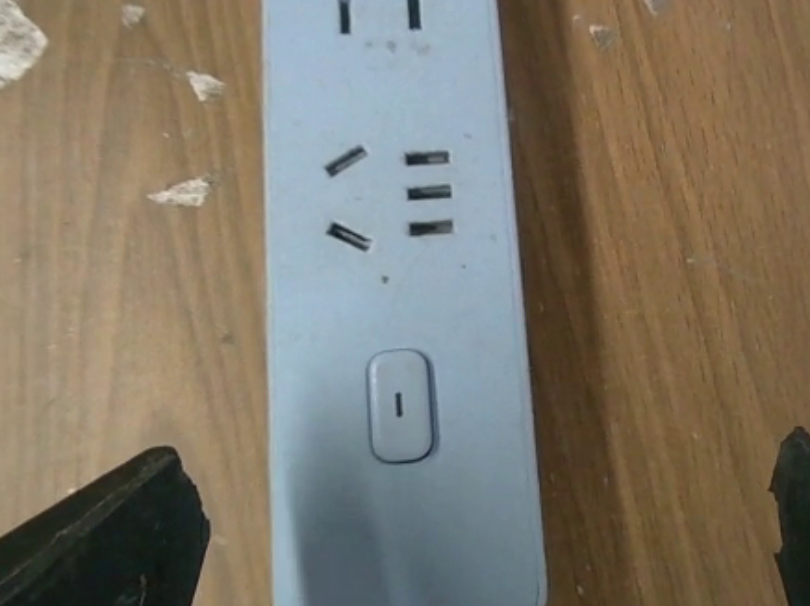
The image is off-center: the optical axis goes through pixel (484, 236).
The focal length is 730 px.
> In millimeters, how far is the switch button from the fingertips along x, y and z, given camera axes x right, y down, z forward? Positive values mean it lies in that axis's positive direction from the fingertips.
[-15, -10, 24]
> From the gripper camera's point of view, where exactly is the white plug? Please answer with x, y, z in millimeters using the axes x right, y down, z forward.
[-13, 40, 117]
